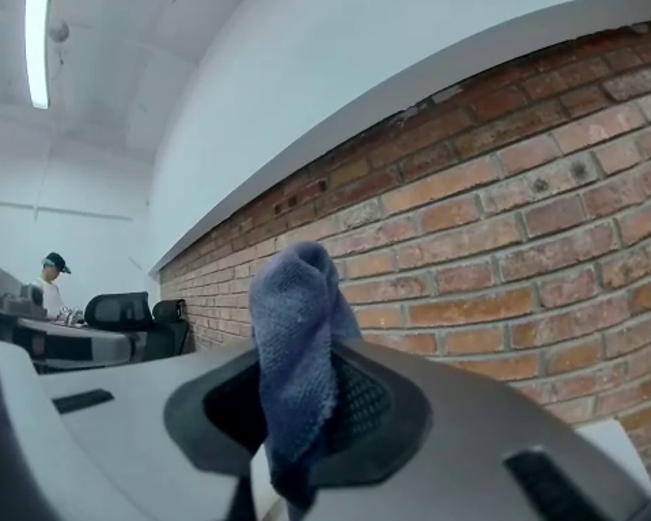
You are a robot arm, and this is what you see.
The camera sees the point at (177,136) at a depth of 1213 millimetres.
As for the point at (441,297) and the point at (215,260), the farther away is the point at (215,260).
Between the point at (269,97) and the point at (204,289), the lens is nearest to the point at (269,97).
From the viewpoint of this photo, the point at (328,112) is 344 millimetres away.
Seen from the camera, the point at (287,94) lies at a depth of 414 millimetres.
